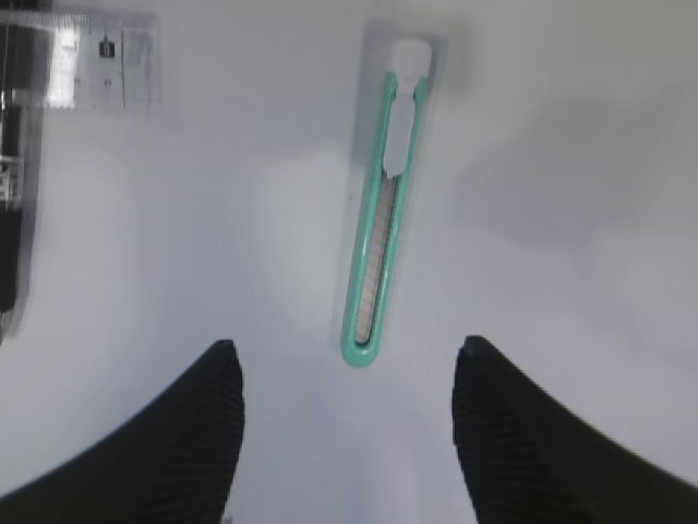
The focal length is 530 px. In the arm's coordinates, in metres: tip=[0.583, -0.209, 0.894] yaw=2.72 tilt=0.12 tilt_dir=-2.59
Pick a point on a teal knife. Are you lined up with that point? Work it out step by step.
Teal knife: pixel (376, 229)
Going straight down, the gripper lands at: (324, 225)
Offset right in the image: about 0.021 m
Offset up in the image: about -0.001 m
Image right, in the arm's axes = (cos(yaw), sin(yaw)) = (cos(2.72), sin(2.72)) = (-0.912, 0.409)
Image up, in the arm's axes = (-sin(yaw), cos(yaw)) = (-0.409, -0.912)
Move = offset right * image right + offset up * image up = 0.021 * (-0.912, 0.409) + (-0.001) * (-0.409, -0.912) = (-0.019, 0.010) m
Goal = tip + move = (0.583, -0.209) + (-0.019, 0.010) = (0.564, -0.199) m
Length of the move = sqrt((-0.019)^2 + 0.010^2) = 0.021 m
Lined up (within 0.02 m)? 0.021 >= 0.02, so no
